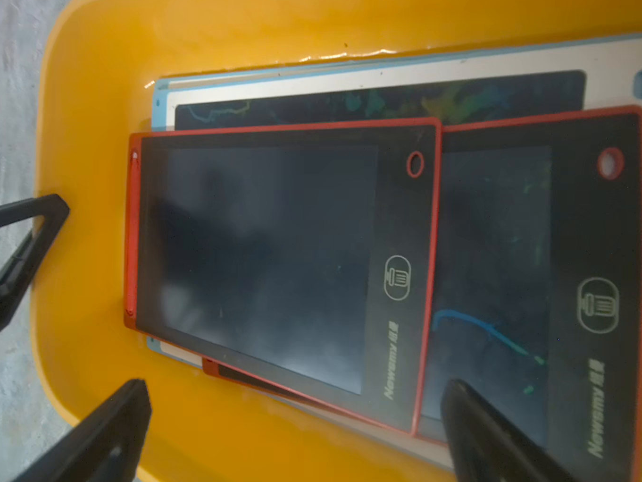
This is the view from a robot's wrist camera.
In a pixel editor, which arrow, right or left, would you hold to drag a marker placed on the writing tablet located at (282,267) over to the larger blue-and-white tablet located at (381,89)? right
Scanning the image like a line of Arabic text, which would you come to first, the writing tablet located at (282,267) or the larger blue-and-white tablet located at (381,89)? the larger blue-and-white tablet
